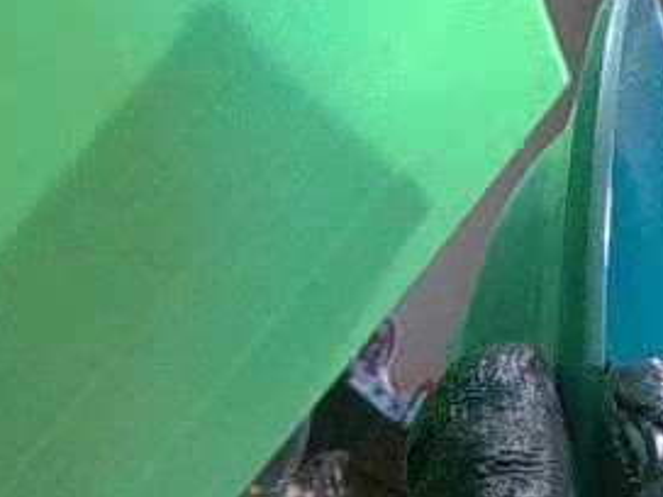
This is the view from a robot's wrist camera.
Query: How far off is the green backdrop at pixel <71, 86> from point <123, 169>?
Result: ~47 millimeters
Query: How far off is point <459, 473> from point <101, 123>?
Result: ~354 millimeters
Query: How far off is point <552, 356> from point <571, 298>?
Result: ~6 millimeters
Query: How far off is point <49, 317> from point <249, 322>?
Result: ~121 millimeters
